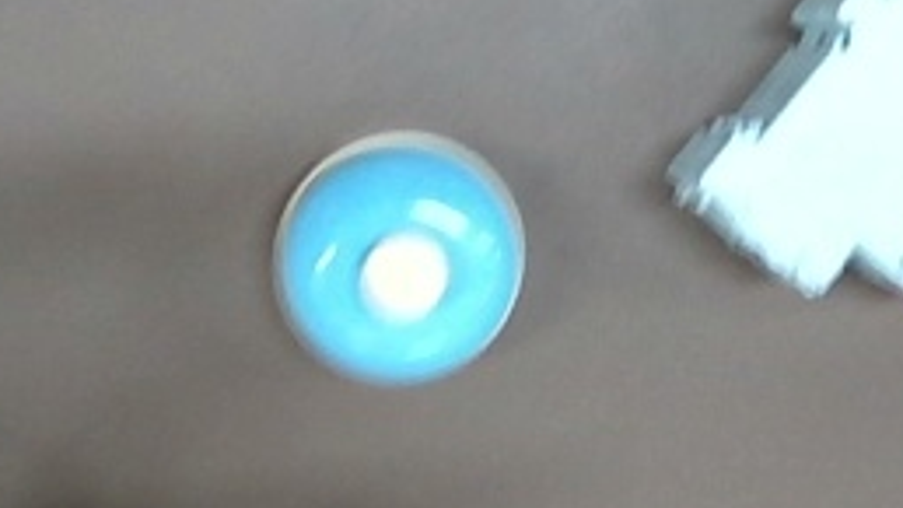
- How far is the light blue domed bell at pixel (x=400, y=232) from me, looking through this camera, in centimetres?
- Around 32.4 cm.
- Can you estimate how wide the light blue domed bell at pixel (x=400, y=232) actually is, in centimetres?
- 6.2 cm wide.
